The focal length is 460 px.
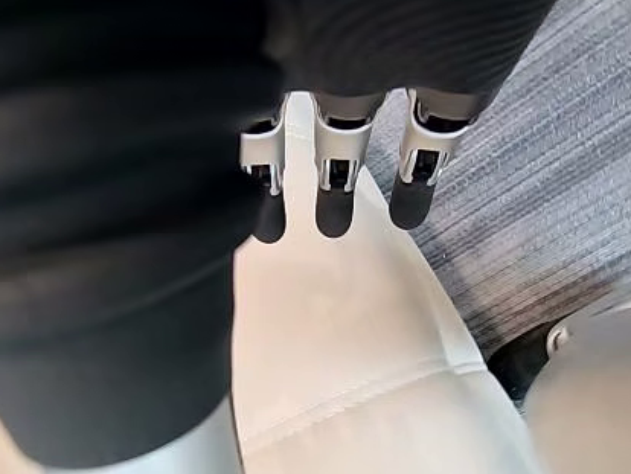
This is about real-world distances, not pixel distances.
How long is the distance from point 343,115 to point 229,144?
3.07 inches

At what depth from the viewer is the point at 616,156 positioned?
519mm

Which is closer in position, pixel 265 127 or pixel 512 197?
pixel 265 127

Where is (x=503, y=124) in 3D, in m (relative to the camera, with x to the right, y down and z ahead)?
(0.229, -0.136, 0.580)

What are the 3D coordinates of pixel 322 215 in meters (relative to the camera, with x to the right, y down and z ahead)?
(0.003, -0.008, 0.187)

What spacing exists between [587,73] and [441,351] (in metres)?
0.423

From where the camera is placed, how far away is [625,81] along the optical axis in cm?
53.1

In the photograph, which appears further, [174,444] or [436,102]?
[436,102]

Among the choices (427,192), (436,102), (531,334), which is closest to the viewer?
(436,102)

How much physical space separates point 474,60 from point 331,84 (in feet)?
0.084

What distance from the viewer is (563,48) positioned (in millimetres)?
566

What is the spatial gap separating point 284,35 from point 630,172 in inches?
22.18

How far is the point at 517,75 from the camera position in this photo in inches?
23.07

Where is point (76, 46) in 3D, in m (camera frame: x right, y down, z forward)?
(-0.023, -0.018, 0.045)

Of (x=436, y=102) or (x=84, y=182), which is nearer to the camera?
(x=84, y=182)

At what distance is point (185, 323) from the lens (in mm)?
61

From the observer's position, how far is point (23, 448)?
61 mm

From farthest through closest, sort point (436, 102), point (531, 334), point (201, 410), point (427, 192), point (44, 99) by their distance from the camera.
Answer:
point (531, 334)
point (427, 192)
point (436, 102)
point (201, 410)
point (44, 99)

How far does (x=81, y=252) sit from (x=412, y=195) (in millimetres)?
139

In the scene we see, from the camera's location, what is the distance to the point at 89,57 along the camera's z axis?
0.046 m

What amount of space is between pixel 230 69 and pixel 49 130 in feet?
0.072

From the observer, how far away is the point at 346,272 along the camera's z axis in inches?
12.91

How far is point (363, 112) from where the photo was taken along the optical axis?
0.442 ft
